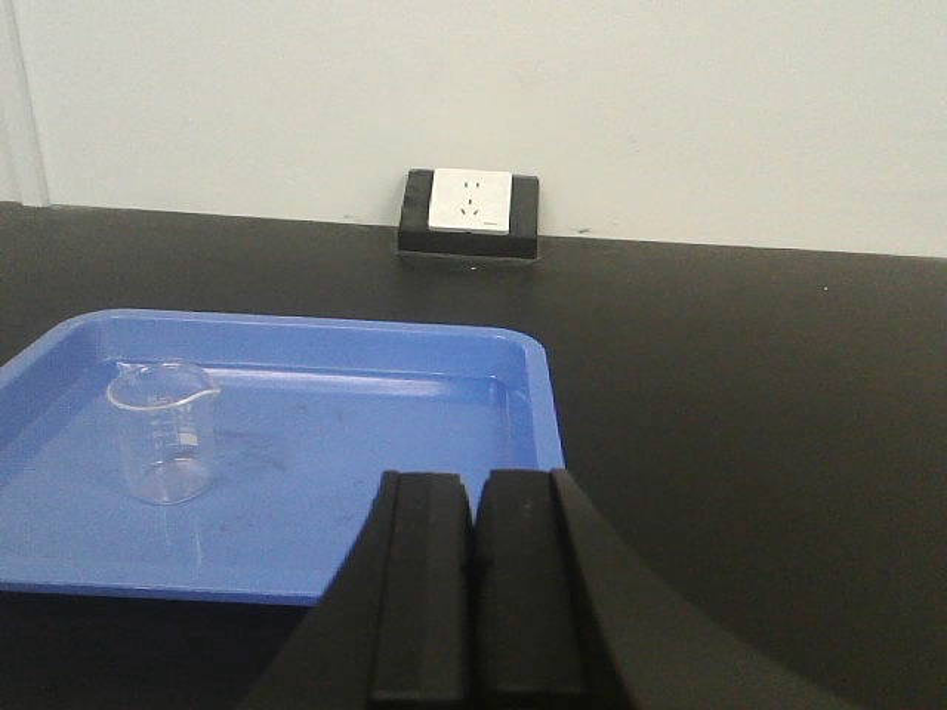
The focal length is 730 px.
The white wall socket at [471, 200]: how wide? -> Measured across, the white wall socket at [471, 200] comes to 3 inches.
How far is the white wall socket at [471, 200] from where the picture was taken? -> The estimated depth of the white wall socket at [471, 200] from the camera is 31 inches.
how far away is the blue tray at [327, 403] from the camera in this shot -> Seen from the camera, the blue tray at [327, 403] lies at a depth of 19 inches.
